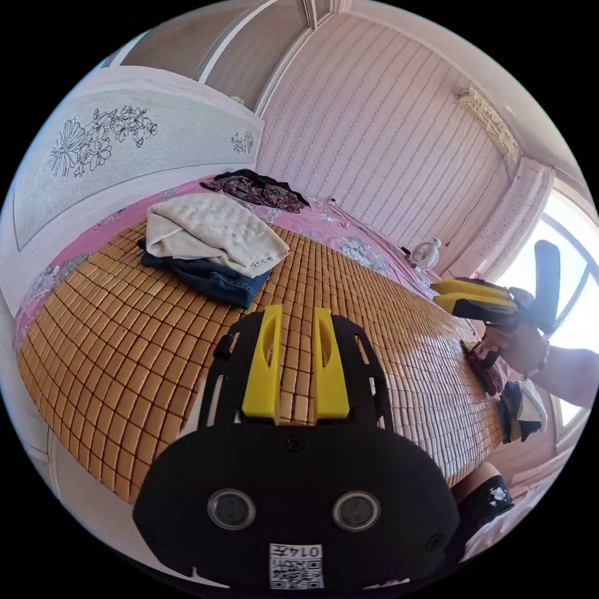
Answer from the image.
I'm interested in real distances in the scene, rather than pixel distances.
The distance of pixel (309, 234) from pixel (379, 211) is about 1383 mm.
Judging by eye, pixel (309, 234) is 793 mm from the camera.
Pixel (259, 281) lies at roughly 373 mm from the camera.
